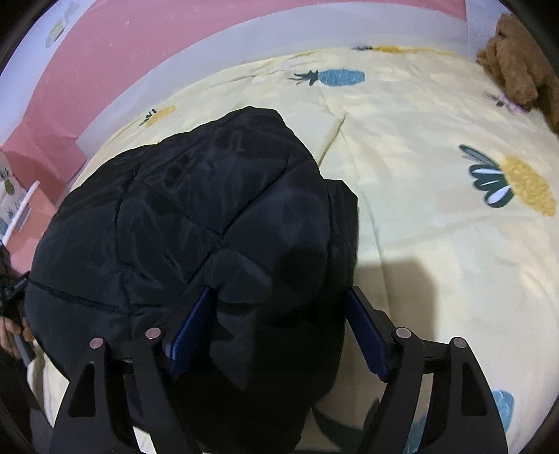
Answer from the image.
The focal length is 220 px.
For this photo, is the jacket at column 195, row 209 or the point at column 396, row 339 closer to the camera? the point at column 396, row 339
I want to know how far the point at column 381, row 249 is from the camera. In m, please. 0.143 metres
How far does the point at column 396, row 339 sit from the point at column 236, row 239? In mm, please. 88 millimetres
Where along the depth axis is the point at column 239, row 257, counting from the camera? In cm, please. 10.3 centimetres
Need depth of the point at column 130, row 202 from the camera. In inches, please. 5.4 inches
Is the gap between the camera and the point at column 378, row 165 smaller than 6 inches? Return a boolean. false
